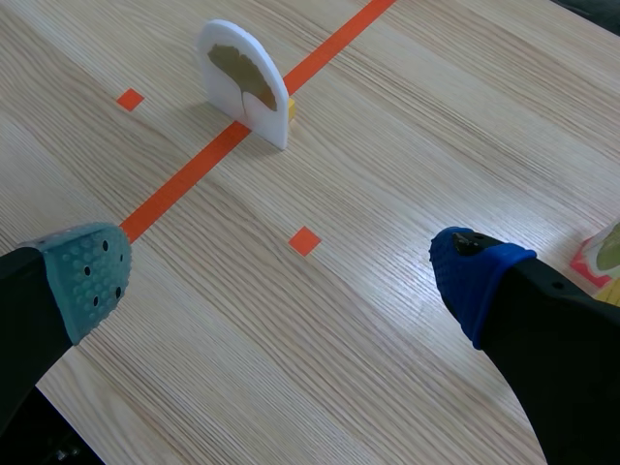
Measured from the camera, the ginkgo card at (242, 77) is 11.6 inches away.
The z-distance from the camera to the spot at pixel (286, 378) is 10.9 inches.
Along the camera's viewing axis, the spot at pixel (147, 447) is 10.1 inches out.
The actual distance between the spot at pixel (147, 447) and the ginkgo card at (242, 77) is close to 10.9 inches.
Looking at the spot at pixel (345, 290) and the spot at pixel (423, 117), the one further back is the spot at pixel (423, 117).
